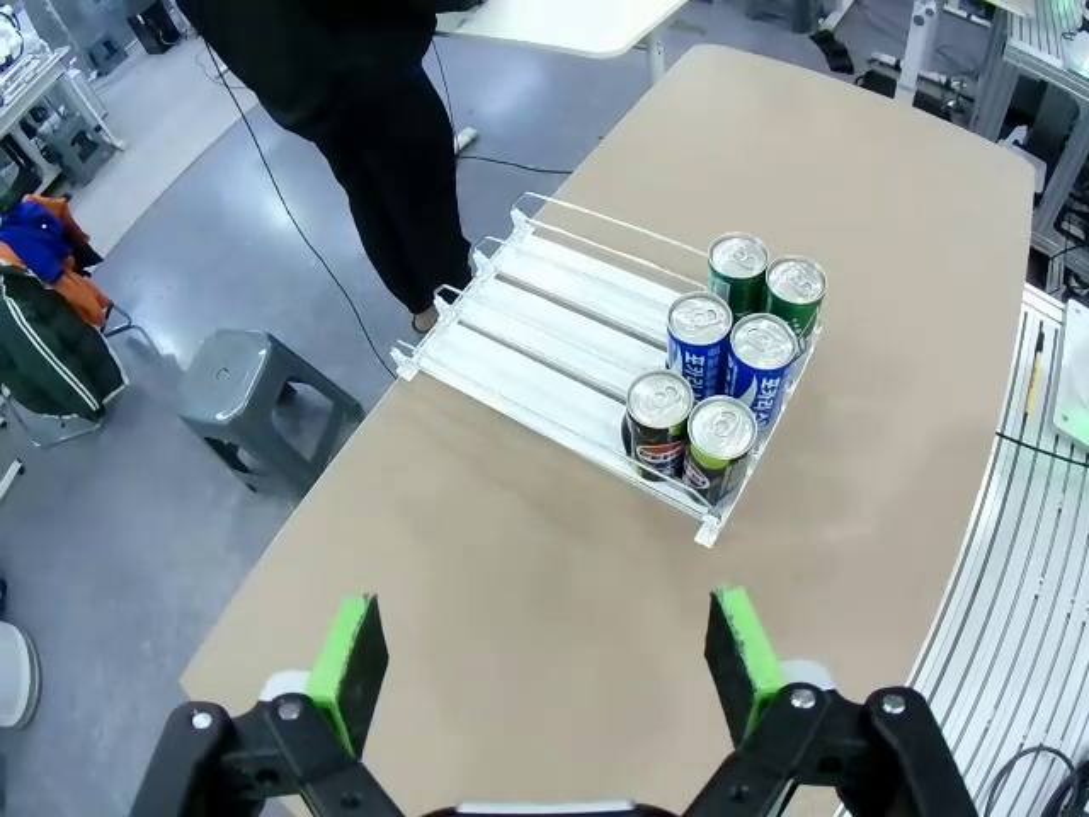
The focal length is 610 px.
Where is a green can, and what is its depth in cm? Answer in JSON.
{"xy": [739, 254], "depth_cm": 48.7}
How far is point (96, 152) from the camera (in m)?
3.02
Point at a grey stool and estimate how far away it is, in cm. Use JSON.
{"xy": [244, 373], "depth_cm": 133.8}
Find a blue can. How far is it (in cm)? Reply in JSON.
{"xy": [701, 319], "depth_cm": 46.6}
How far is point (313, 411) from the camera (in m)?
1.74
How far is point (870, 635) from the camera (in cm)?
45.9
